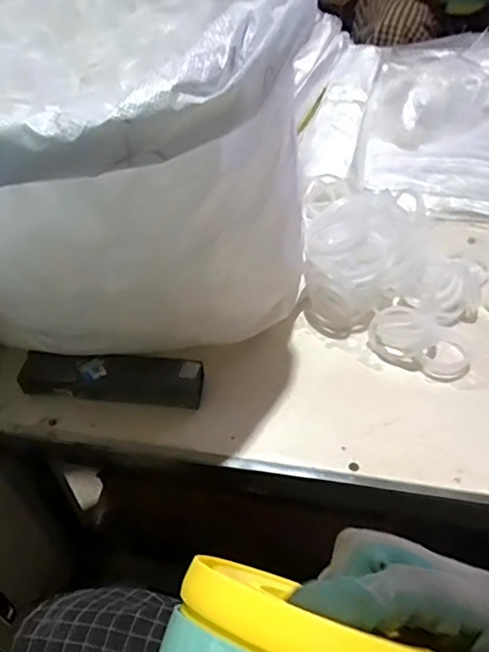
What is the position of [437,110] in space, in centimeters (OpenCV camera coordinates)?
(28.6, -31.7, 94.2)

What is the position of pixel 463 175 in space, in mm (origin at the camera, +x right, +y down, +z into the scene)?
(311, -210, 892)

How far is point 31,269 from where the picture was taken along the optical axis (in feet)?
1.58

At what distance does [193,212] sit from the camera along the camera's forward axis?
450mm

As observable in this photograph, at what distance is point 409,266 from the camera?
71.1 centimetres

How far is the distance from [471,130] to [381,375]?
51.9cm

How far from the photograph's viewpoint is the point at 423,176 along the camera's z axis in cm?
89.8

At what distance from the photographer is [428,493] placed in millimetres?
550

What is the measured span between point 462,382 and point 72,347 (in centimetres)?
42.2

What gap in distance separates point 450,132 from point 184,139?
659 millimetres

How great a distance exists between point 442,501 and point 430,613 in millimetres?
346

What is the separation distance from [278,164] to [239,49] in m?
0.13

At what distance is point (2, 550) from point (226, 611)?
0.67 meters

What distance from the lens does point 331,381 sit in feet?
2.11

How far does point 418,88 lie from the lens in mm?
947

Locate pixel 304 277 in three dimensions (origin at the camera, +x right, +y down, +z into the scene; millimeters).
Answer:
(70, -55, 708)

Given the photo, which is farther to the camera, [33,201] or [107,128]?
[33,201]

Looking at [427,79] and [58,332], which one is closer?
[58,332]

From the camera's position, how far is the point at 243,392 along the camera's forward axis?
2.109ft

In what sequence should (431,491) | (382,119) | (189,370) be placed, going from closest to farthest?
1. (431,491)
2. (189,370)
3. (382,119)

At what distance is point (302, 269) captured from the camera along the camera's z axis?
0.71m

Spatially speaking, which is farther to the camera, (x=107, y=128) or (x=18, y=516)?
(x=18, y=516)

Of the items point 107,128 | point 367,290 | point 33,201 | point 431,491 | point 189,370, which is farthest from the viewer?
point 367,290
